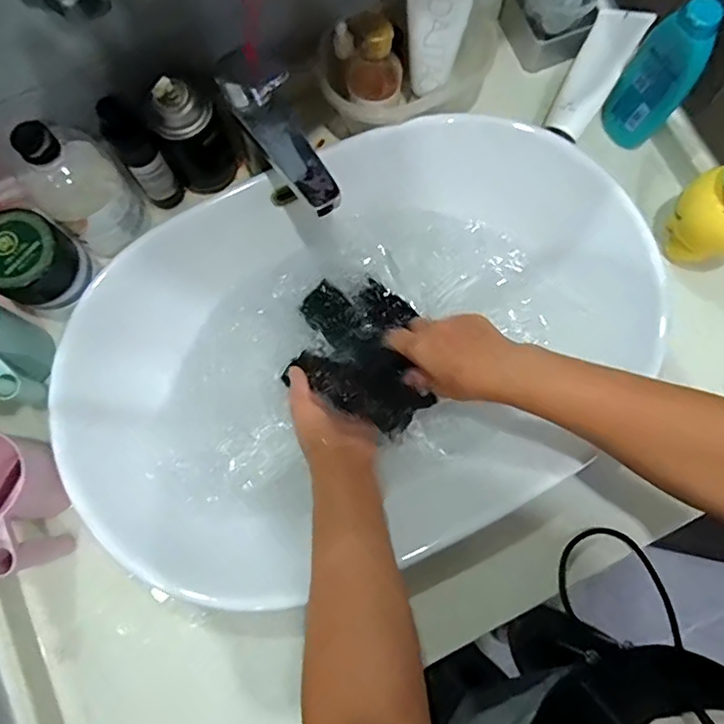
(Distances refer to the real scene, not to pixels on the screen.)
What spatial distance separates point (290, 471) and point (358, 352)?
14.5 centimetres

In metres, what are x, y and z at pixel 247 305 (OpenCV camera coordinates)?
(-0.126, -0.063, 0.618)

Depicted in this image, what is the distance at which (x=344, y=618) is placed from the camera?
14.44 inches

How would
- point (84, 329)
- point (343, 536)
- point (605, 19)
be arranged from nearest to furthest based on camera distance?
point (343, 536) < point (84, 329) < point (605, 19)

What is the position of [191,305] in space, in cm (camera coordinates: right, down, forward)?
(-18.1, -6.0, 59.5)

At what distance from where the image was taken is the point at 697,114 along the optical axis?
0.57 meters

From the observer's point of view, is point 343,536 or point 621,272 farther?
point 621,272

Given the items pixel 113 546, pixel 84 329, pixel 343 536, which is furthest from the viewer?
pixel 84 329

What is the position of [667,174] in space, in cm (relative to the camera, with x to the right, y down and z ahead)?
(34.5, -21.1, 61.9)

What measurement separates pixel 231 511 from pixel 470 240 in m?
0.38

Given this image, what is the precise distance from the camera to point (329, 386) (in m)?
0.57

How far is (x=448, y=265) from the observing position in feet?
2.07

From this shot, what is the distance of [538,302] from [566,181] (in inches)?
5.07

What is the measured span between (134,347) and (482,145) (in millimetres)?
407

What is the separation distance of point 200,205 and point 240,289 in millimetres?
97

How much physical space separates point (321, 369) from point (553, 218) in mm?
290

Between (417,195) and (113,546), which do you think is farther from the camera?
(417,195)

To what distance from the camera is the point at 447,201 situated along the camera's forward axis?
60.6cm

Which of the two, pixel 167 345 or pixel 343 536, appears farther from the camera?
pixel 167 345

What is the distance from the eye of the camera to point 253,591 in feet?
1.60

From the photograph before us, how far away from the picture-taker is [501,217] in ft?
1.97

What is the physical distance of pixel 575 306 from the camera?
1.931ft

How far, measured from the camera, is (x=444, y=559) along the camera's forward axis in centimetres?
53.9
